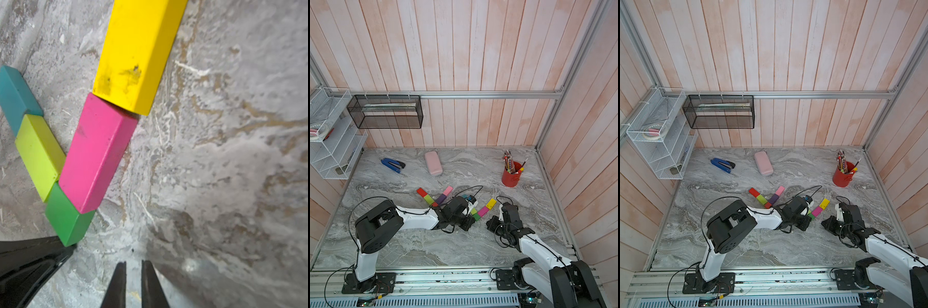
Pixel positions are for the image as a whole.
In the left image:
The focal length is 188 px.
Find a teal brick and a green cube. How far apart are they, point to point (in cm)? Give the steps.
Teal brick: pixel (17, 96), depth ≈ 15.3 cm
Green cube: pixel (68, 215), depth ≈ 12.2 cm
Difference in the image plane ≈ 9.8 cm
Depth difference = 15.3 - 12.2 = 3.1 cm
Straight-line distance = √(difference in the image plane² + depth difference²) = √(9.8² + 3.1²) = 10.3 cm
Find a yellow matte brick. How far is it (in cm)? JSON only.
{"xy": [136, 52], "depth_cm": 8.4}
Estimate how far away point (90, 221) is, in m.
0.13
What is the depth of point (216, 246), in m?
0.08
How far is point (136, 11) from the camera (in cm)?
8.2
